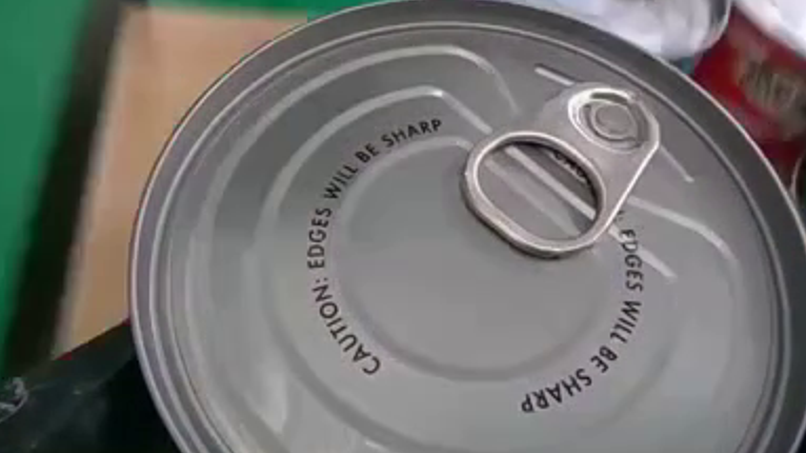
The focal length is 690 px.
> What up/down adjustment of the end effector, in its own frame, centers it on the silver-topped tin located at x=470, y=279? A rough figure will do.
Up by 20 millimeters.
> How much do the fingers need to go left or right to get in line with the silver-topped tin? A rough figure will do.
Left by 3 millimeters.
